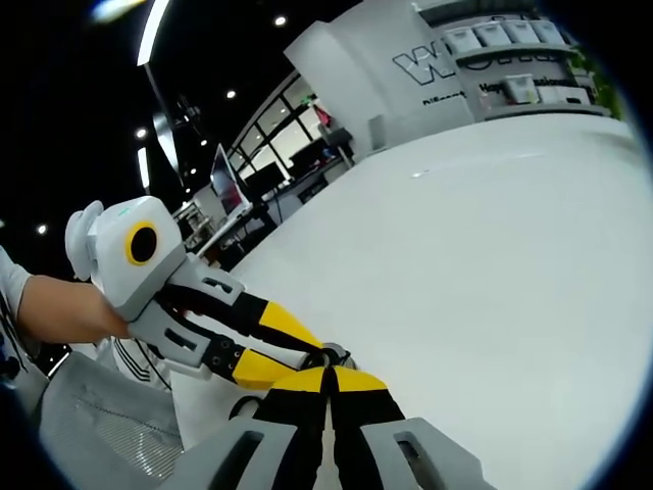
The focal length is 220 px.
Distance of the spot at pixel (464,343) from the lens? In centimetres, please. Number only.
10.8
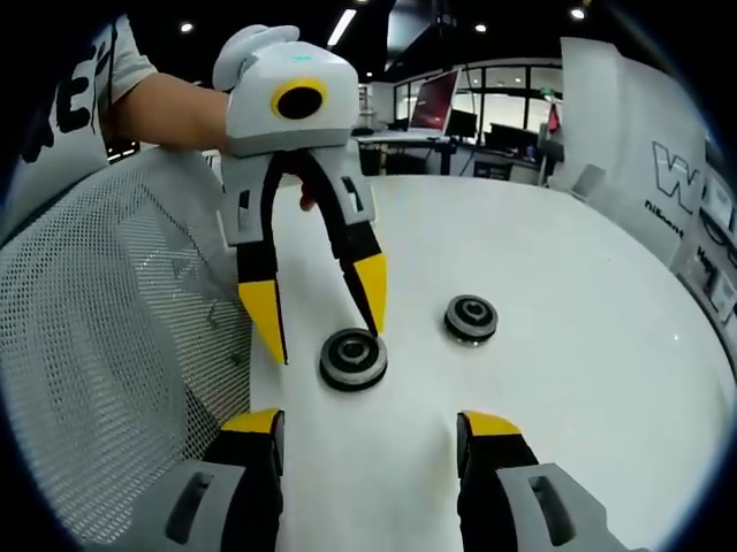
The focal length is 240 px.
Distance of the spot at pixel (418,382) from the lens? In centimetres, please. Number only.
15.3
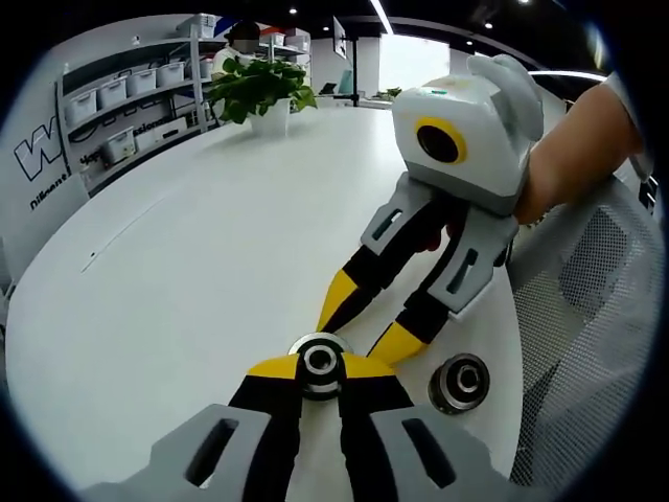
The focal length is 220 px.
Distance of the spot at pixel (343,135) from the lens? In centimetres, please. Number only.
60.6
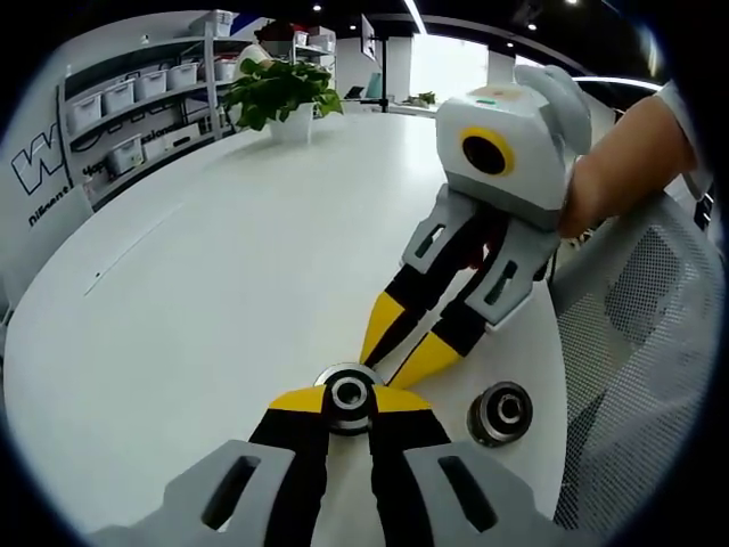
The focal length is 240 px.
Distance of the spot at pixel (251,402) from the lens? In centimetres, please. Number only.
13.0
